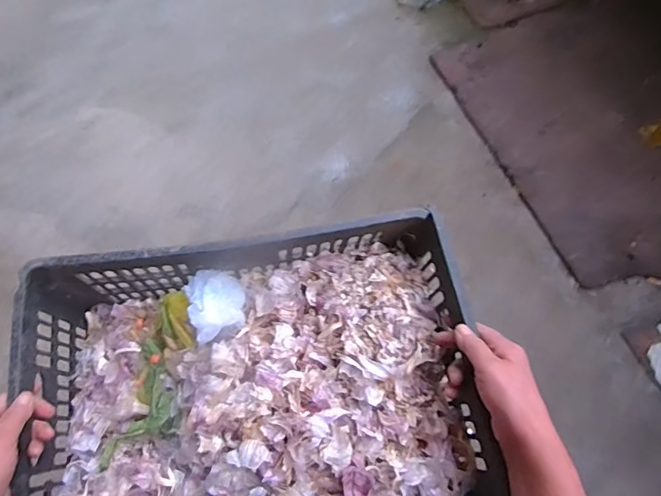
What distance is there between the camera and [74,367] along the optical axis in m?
0.556

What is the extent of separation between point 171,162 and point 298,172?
0.608m

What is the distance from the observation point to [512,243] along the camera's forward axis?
1633 millimetres

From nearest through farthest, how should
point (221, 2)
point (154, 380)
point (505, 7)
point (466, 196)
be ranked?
point (154, 380) → point (466, 196) → point (505, 7) → point (221, 2)

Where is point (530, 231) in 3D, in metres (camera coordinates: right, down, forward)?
(0.650, -0.054, 1.611)

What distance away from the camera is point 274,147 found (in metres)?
1.933

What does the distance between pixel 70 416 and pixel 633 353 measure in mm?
1503

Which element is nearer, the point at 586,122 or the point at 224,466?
the point at 224,466

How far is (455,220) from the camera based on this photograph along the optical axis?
5.631 ft

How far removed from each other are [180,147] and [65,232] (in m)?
0.627

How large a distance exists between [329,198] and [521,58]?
105.6 centimetres

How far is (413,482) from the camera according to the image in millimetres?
488

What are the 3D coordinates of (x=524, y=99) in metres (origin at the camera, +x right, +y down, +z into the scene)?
(0.769, -0.603, 1.976)

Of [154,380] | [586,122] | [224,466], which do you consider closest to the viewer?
[224,466]

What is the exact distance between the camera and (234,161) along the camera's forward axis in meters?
1.943

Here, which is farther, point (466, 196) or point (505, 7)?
point (505, 7)

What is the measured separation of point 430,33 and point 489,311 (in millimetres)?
1285

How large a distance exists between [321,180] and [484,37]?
1009mm

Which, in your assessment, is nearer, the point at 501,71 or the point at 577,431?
the point at 577,431

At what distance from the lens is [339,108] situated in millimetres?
1943

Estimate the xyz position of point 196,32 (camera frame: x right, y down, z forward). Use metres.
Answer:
(-0.715, -1.127, 2.320)

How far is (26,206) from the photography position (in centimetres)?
190.7

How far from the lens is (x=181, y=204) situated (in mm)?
1888
